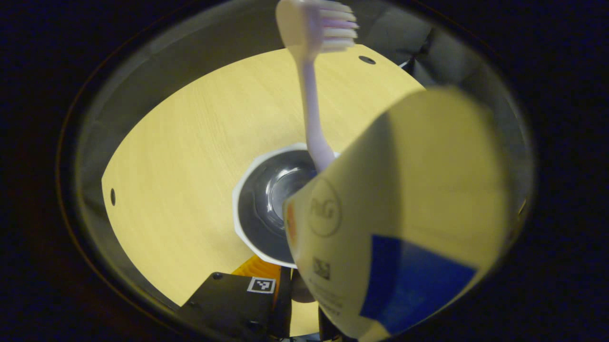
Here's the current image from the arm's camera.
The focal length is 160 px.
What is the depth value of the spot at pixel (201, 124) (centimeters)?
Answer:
approximately 24.1cm
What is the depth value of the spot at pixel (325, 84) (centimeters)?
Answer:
approximately 28.5cm
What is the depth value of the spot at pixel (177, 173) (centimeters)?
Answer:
approximately 21.8cm
